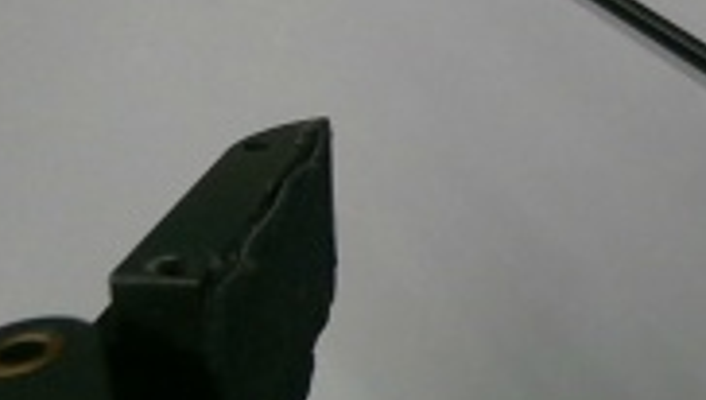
deeper object, the spot at (x=529, y=394) vs the spot at (x=308, y=254): spot at (x=529, y=394)
distant one of the spot at (x=219, y=234), the spot at (x=444, y=168): spot at (x=444, y=168)
camera-to-spot at (x=556, y=370) distance (millimeters): 171
depth order the spot at (x=238, y=277) vs the spot at (x=370, y=273) - farther: spot at (x=370, y=273)
Distance (the spot at (x=238, y=277), the spot at (x=370, y=273)) (millimeters): 118
